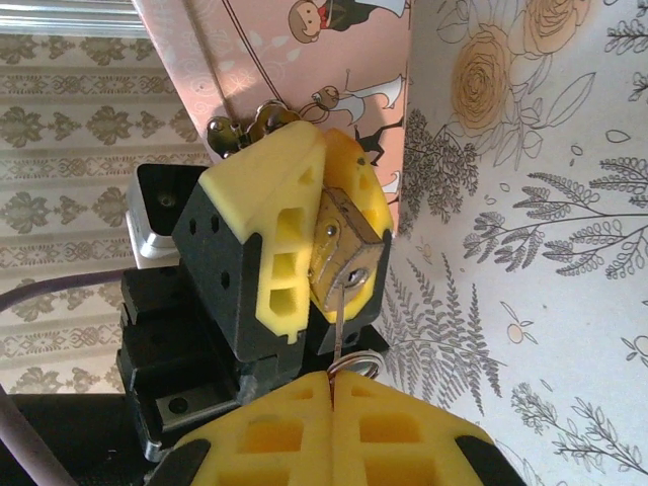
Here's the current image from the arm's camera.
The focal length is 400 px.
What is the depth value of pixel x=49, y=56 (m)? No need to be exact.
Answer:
It's roughly 0.66 m from the lens.
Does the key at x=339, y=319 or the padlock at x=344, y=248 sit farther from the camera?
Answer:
The key, by depth.
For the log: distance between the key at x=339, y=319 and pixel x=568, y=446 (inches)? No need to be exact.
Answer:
I'd say 4 in.
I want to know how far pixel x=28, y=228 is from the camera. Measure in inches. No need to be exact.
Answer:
It's about 25 in away.
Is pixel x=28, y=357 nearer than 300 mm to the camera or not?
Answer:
No
